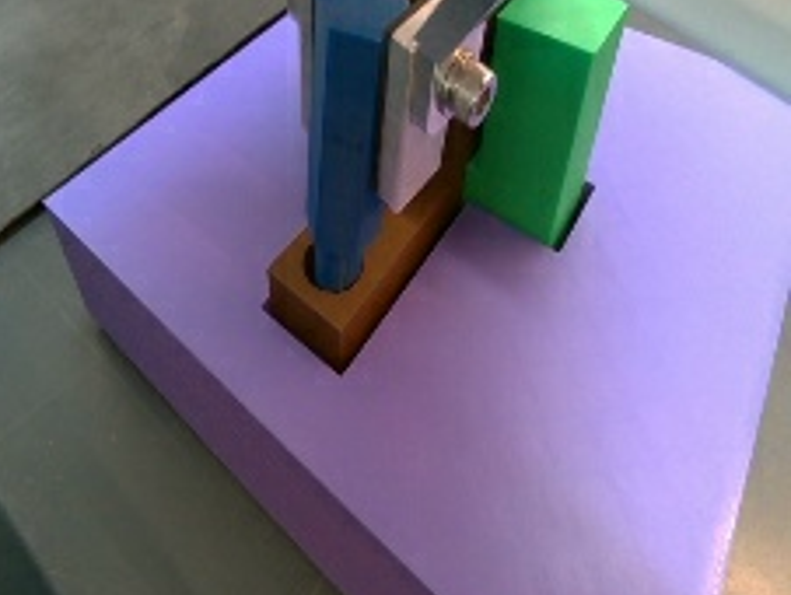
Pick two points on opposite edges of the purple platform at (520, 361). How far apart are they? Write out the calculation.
Real size: about 22.1 cm
Opposite edges: (123, 349), (766, 369)
Apparent size = sqrt((766 - 123)^2 + (369 - 349)^2) = 643 px
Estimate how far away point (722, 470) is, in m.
0.140
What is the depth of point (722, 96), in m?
0.230
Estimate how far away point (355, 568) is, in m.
0.157
